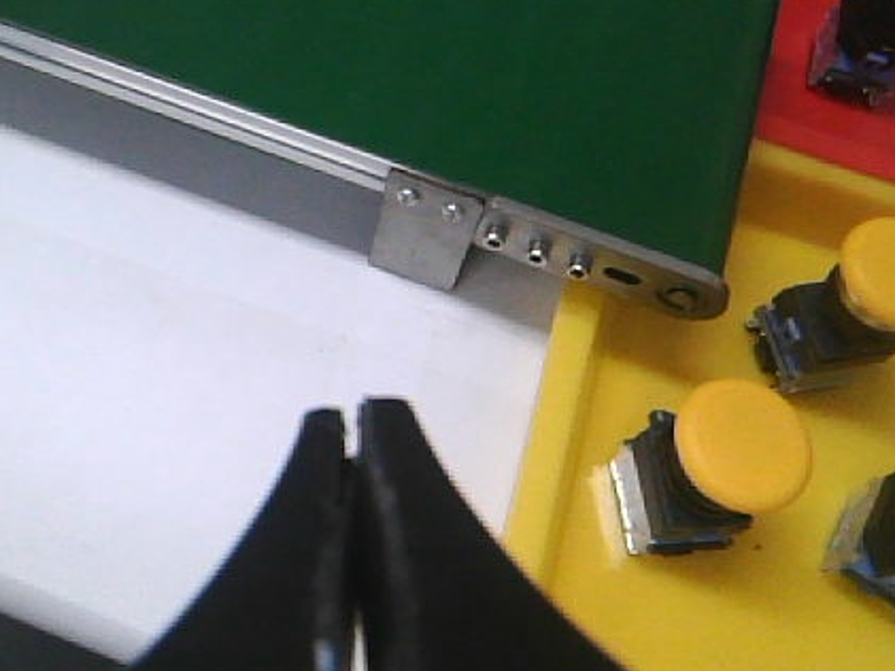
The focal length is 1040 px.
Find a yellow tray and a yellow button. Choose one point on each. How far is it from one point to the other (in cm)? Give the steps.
Yellow tray: at (762, 640), depth ≈ 34.1 cm
Yellow button: at (742, 442), depth ≈ 29.4 cm
Difference across the image ≈ 7.8 cm
Depth difference = 34.1 - 29.4 = 4.7 cm
Total distance = √(difference across the image² + depth difference²) = √(7.8² + 4.7²) = 9.1 cm
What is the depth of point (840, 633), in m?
0.343
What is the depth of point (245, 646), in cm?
7.1
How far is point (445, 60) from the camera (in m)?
0.359
